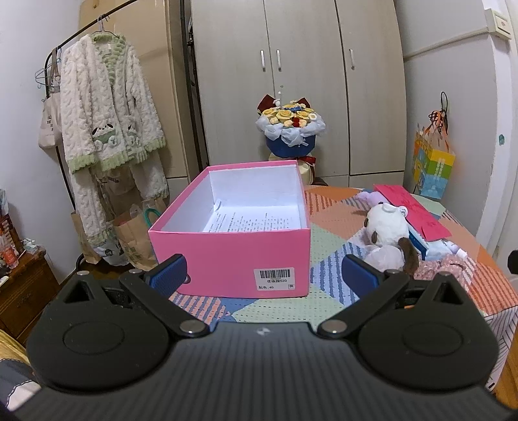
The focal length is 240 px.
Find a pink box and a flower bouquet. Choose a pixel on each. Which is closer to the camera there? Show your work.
Pink box: pixel (265, 250), depth ≈ 27.9 cm
Flower bouquet: pixel (290, 127), depth ≈ 86.0 cm
Compare the depths: 27.9 < 86.0
Closer to the camera: pink box
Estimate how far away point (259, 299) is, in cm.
31.9
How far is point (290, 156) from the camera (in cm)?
93.9
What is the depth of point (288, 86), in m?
1.046
